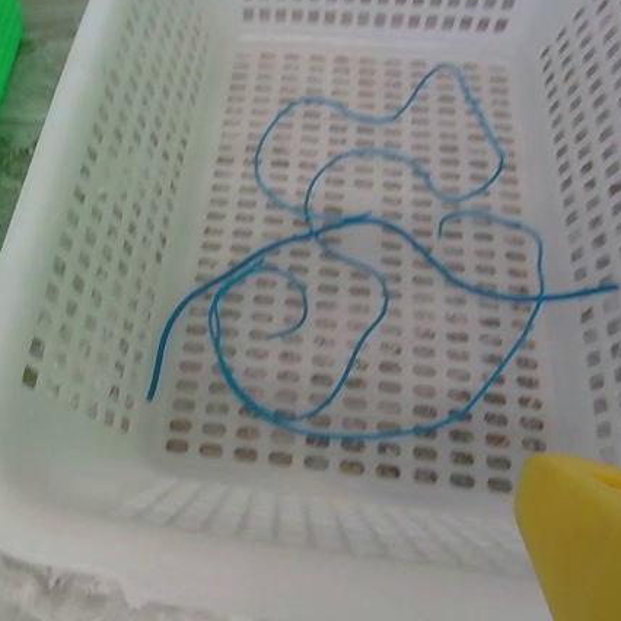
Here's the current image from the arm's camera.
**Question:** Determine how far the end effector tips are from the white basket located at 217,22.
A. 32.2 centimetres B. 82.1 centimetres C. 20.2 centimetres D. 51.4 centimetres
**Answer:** A.

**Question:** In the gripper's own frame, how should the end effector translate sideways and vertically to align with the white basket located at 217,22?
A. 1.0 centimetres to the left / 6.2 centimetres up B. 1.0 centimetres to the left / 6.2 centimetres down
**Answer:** A.

